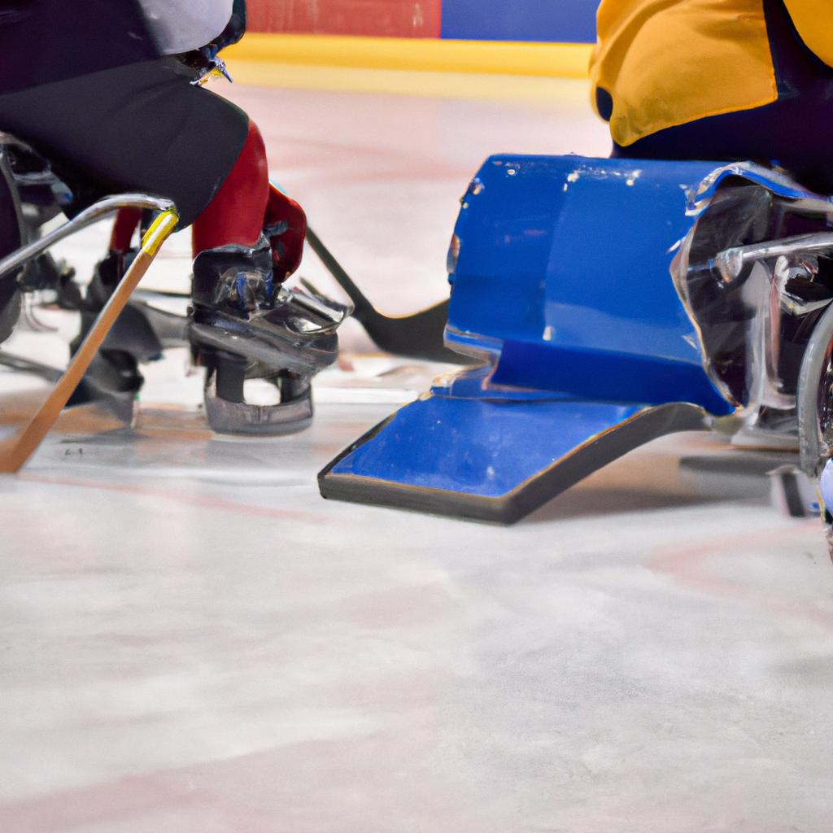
By my estimate, the black boot at [258, 339] is 2.8 metres from the camera.
The z-distance from the camera to the hockey stick at [393, 327] is 3.4 metres.
